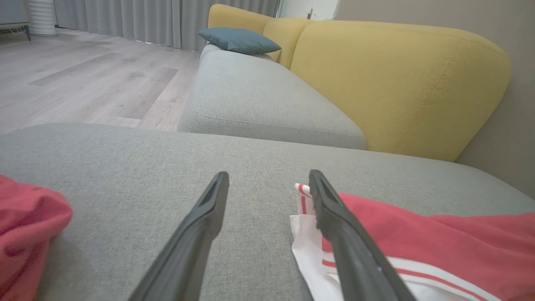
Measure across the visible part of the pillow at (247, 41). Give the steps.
Real span ≈ 64.7 cm
Opposite edges: (198, 32), (281, 48)
Span in the image = √((281 - 198)² + (48 - 32)²) = 85 px
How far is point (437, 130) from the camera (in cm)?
57.8
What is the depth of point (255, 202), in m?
0.221
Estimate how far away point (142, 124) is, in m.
1.010
